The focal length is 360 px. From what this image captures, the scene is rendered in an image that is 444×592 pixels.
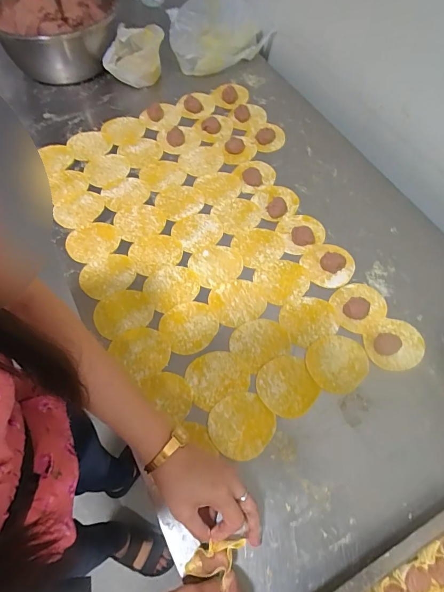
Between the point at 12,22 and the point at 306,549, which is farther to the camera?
the point at 12,22

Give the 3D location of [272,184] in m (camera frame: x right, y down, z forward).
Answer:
(0.096, -0.212, 0.690)

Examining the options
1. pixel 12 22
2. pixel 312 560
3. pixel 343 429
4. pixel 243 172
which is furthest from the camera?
pixel 12 22

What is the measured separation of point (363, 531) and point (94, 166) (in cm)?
71.5

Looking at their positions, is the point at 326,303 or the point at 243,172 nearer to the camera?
the point at 326,303

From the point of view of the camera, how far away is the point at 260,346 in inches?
20.65

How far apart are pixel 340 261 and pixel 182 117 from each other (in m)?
0.467

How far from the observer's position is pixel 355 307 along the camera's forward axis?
1.798ft

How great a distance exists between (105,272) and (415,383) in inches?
19.15

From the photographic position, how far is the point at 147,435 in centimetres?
38.7

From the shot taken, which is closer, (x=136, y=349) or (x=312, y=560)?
(x=312, y=560)

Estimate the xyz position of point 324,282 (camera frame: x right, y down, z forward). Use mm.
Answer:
(162, -21, 575)

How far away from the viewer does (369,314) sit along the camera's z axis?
1.790 feet

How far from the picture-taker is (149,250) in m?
0.603

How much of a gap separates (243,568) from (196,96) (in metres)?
0.837

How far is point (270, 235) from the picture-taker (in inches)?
24.46

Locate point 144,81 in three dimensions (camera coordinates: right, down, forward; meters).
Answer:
(-0.169, -0.465, 0.789)

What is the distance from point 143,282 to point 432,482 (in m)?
0.473

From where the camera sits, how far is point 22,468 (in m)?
0.314

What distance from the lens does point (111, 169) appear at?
2.270ft

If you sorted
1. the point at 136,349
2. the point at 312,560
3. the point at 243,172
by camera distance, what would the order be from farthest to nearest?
1. the point at 243,172
2. the point at 136,349
3. the point at 312,560

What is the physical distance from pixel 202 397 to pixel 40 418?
201 mm

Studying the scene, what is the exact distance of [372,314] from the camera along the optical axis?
54.9 centimetres
